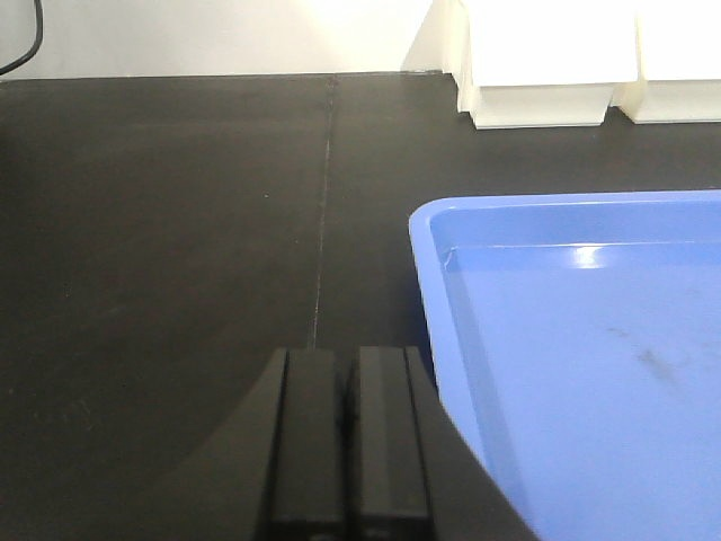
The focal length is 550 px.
Compute the depth of the surface at (32,37) in camera coordinates. Roughly is fine.
29 inches
Find the difference in distance from the camera, the surface at (433,80) versus the surface at (651,442). Roughly is fine.
17 inches
What's the range from the camera to the surface at (270,19)? Roughly is fine.
28 inches
For the surface at (394,330) and the surface at (309,168), which is farther from the camera?
the surface at (309,168)
From the camera, how far is the surface at (578,381)? Roughly is fine.
12 inches
Measure the straight-line distance from the surface at (309,168) to the surface at (32,37). Roughly is fine.
19 inches
